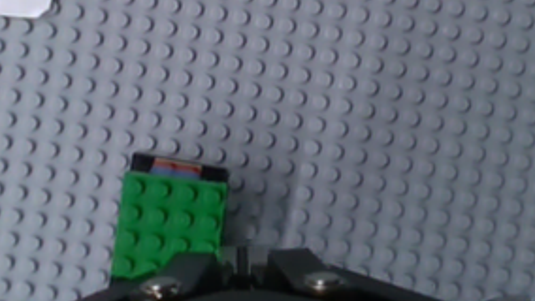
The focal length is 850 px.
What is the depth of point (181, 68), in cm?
28.8
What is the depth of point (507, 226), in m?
0.291
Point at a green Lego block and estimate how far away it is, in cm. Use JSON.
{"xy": [170, 211], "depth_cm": 26.6}
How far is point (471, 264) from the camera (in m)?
0.292
